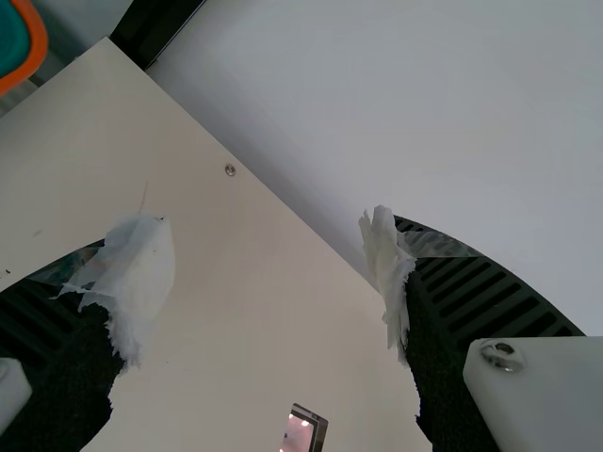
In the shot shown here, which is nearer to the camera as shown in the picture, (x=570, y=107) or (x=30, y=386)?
(x=30, y=386)

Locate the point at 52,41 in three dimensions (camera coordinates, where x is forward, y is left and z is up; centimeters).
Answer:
(35.8, 24.5, 17.5)

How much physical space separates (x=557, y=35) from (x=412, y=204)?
22.0 cm

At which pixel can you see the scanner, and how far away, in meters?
(299,431), 0.381 meters

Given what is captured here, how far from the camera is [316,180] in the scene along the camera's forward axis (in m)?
0.463

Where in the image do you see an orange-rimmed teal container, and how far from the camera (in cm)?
(36, 47), 24.6 cm

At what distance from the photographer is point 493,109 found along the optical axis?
1.125 feet

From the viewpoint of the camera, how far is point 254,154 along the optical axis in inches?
17.86

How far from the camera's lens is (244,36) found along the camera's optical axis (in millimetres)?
345

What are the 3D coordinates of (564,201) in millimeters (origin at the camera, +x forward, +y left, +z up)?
(399, -288, 21)

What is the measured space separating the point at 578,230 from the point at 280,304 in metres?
0.353

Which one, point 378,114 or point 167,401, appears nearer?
point 167,401

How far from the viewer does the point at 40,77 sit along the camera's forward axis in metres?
0.281

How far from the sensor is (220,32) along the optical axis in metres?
0.349

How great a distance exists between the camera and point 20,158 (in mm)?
258

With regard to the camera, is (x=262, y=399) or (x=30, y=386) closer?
(x=30, y=386)

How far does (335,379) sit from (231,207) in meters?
0.239

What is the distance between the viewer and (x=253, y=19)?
33.0 cm

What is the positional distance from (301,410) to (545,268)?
1.177 ft
